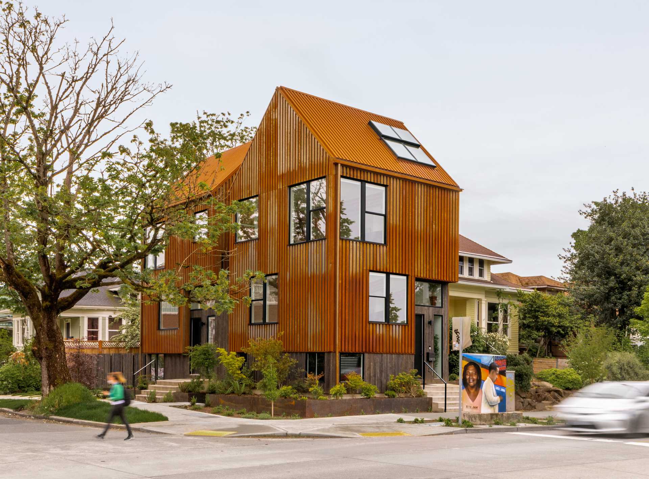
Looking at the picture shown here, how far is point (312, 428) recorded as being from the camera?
18062 mm

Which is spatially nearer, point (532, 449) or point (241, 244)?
point (532, 449)

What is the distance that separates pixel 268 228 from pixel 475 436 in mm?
10906

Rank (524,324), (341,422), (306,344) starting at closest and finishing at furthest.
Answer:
(341,422) < (306,344) < (524,324)

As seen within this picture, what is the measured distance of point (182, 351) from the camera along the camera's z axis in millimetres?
29359

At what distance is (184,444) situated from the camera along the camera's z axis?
15.6m

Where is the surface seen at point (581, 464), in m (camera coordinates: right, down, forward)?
(4.29, 3.76, 12.38)

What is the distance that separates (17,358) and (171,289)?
1542 cm

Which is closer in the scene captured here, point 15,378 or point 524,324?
point 15,378

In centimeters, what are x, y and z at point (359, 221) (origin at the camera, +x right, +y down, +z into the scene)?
(110, -56, 2353)

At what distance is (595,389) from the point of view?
18422mm

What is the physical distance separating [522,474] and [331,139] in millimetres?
14897

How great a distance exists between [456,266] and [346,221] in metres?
5.30

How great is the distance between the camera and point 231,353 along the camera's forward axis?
23844 millimetres

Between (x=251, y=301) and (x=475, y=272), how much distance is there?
62.4 ft

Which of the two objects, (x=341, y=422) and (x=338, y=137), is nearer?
(x=341, y=422)

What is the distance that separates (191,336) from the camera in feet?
98.3

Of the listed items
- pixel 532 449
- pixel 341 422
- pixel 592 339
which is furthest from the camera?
pixel 592 339

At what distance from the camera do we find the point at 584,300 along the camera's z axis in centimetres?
3969

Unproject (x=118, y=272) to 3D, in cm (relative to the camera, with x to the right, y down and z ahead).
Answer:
(-597, 96, 2144)

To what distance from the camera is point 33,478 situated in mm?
10562

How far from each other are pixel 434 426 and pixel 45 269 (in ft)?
41.1

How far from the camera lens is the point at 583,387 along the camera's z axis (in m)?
28.1
